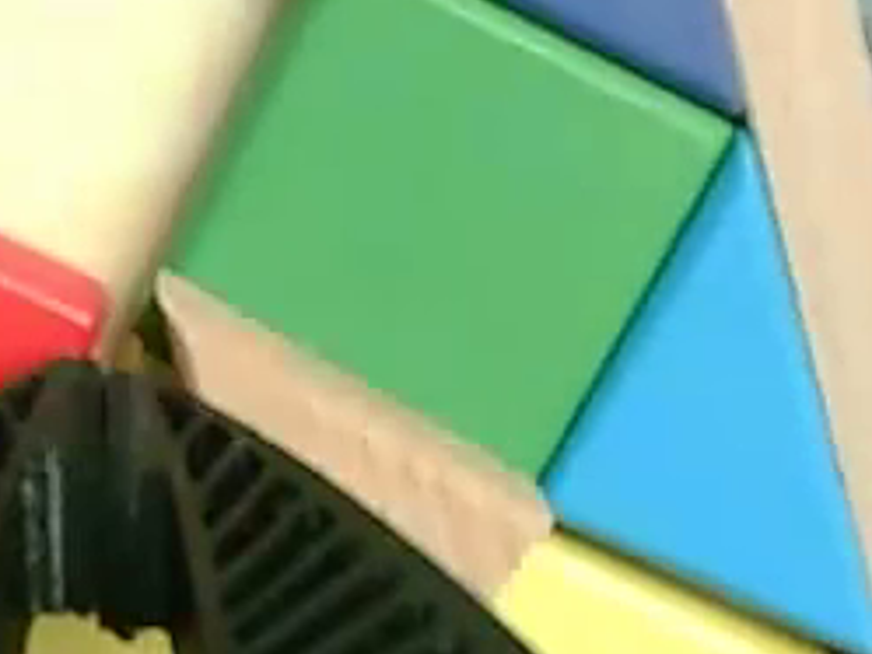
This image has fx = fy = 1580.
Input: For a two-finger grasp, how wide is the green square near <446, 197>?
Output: approximately 1.4in
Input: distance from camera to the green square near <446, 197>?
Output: approximately 4.8in
